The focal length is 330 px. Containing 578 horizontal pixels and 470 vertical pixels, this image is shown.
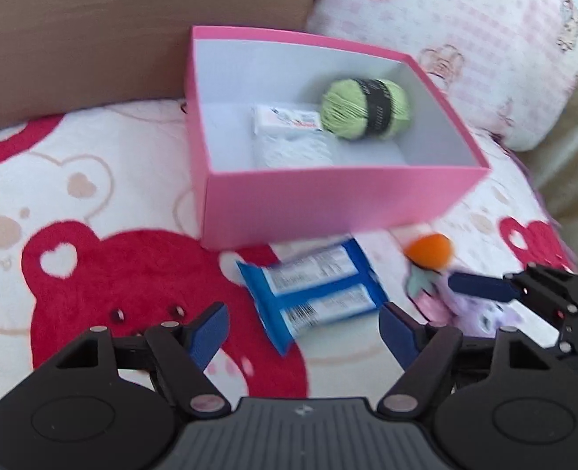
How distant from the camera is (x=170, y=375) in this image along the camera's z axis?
2.83 inches

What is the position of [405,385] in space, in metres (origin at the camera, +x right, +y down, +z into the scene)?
(0.026, 0.034, 0.065)

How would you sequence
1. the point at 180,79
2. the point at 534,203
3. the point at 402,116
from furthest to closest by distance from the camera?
1. the point at 534,203
2. the point at 402,116
3. the point at 180,79

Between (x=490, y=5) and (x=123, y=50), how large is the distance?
1.635ft

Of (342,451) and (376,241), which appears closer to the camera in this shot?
(342,451)

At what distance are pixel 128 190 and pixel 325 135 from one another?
0.750 feet

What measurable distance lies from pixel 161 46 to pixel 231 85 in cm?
10.0

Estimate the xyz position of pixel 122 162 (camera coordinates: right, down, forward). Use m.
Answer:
(-0.170, -0.073, 0.300)

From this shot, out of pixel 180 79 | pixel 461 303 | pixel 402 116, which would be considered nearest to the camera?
pixel 461 303

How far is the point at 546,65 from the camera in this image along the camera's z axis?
1.357ft

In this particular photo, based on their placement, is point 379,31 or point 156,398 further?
point 379,31

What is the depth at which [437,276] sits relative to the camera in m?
0.34

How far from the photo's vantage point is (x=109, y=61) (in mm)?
275

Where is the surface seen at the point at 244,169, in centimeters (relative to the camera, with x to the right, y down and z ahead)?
(-4.6, -6.8, 33.5)

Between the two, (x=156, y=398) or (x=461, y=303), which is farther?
(x=461, y=303)

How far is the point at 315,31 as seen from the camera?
370mm

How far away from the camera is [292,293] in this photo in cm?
26.5

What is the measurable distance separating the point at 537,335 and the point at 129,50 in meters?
0.59

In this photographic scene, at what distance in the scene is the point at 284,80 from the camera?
1.218 ft

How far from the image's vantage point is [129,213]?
0.28 metres

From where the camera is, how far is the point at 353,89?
0.35 metres

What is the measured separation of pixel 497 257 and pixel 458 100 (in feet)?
0.89

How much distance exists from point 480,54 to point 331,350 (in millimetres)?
490
